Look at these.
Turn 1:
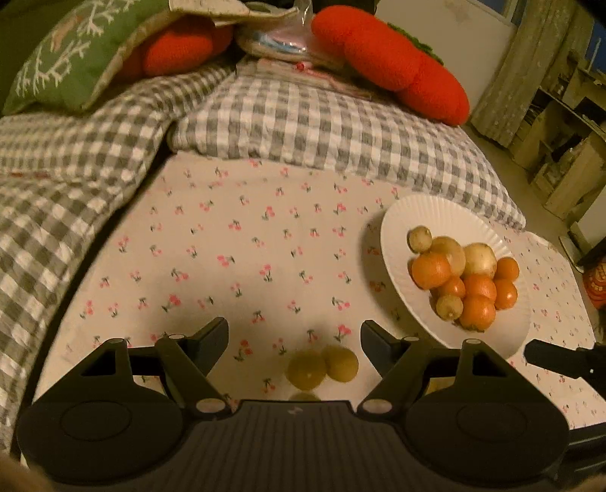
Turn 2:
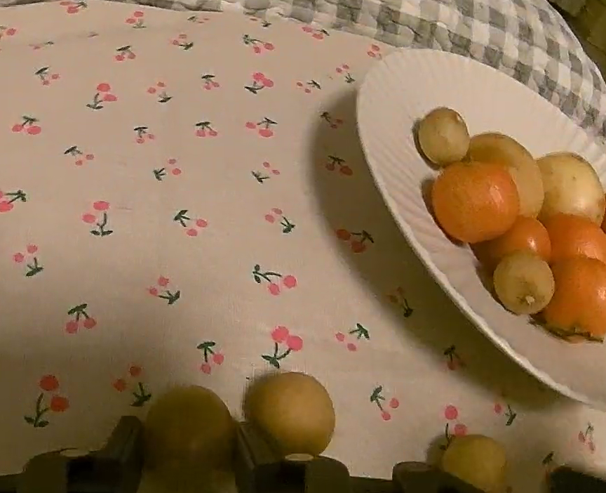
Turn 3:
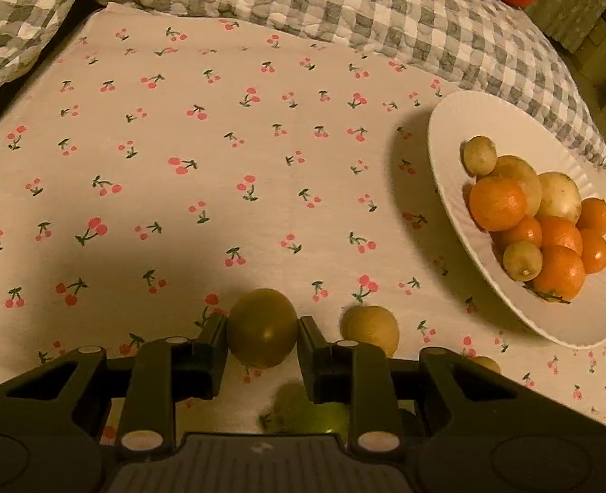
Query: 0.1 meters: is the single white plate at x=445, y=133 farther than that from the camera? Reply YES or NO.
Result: YES
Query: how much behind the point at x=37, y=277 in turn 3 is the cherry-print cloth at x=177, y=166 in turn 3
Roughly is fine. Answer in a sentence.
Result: The depth of the cherry-print cloth at x=177, y=166 in turn 3 exceeds that of the point at x=37, y=277 in turn 3 by 0.06 meters.
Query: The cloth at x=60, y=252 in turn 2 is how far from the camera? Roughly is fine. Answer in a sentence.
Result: Measured from the camera, the cloth at x=60, y=252 in turn 2 is 0.19 meters away.
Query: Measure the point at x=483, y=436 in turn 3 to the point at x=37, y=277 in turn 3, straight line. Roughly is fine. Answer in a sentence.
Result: Measured in 3D, the distance from the point at x=483, y=436 in turn 3 to the point at x=37, y=277 in turn 3 is 0.20 meters.
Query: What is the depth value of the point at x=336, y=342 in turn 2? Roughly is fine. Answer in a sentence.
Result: The point at x=336, y=342 in turn 2 is at a depth of 0.20 meters.
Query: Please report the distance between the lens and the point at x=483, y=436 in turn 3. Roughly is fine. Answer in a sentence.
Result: The point at x=483, y=436 in turn 3 is at a depth of 0.06 meters.
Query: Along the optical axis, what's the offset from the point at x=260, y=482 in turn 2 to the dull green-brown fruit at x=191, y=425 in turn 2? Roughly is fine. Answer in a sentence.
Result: The dull green-brown fruit at x=191, y=425 in turn 2 sits deeper in the scene than the point at x=260, y=482 in turn 2, by 0.04 meters.
